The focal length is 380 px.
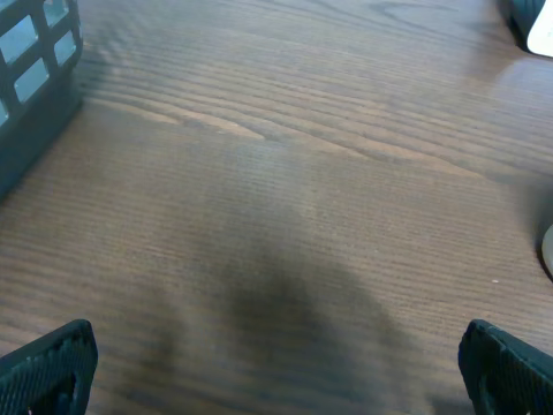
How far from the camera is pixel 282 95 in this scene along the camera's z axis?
0.292 m

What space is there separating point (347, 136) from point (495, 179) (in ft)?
0.358

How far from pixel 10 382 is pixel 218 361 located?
0.109 m

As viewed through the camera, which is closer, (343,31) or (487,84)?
(487,84)

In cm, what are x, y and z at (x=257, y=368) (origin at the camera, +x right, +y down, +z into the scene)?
(-0.9, 7.2, 16.7)

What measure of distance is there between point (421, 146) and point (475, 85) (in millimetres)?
117

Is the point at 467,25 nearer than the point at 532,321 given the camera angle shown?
No

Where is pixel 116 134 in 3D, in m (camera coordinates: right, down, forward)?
(-0.104, -0.048, 0.244)

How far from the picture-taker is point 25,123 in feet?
0.648

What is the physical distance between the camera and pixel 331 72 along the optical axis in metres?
0.321

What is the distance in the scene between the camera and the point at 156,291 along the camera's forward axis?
0.600 ft

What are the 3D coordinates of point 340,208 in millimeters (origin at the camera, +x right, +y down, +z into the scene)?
(39, 0, 230)

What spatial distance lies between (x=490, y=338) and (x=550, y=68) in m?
0.407

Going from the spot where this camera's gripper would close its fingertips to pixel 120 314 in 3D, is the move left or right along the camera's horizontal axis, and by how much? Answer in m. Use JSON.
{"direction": "left", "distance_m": 0.072}

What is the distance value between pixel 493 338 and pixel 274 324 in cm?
11.4

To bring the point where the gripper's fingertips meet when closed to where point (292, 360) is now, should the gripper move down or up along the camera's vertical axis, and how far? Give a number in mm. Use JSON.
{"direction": "down", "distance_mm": 37}

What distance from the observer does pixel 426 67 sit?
34.5 cm

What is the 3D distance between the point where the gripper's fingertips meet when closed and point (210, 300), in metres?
0.095

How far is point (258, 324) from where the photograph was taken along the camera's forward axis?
180 mm

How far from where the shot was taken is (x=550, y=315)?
0.665ft

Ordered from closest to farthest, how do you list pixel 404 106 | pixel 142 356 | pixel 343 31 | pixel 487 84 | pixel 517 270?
pixel 142 356 → pixel 517 270 → pixel 404 106 → pixel 487 84 → pixel 343 31

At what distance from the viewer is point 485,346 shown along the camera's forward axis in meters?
0.084

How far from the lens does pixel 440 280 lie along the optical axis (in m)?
0.207

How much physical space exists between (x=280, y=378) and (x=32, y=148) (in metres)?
0.186

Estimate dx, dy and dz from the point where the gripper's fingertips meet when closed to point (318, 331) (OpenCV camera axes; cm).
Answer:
(2.1, 2.6, 8.6)

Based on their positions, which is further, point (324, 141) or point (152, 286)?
point (324, 141)

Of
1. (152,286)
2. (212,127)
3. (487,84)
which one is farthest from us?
(487,84)
